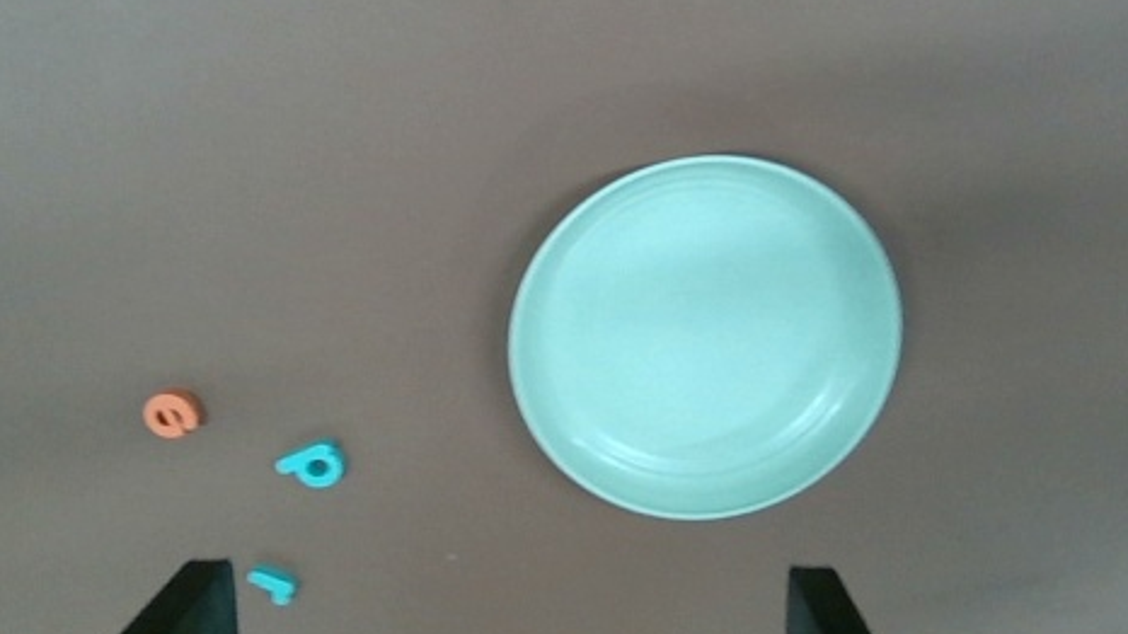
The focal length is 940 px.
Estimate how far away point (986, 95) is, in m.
0.468
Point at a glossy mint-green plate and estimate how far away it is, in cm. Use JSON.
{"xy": [708, 325], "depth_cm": 49.4}
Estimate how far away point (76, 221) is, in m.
0.470
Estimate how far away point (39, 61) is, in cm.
44.6
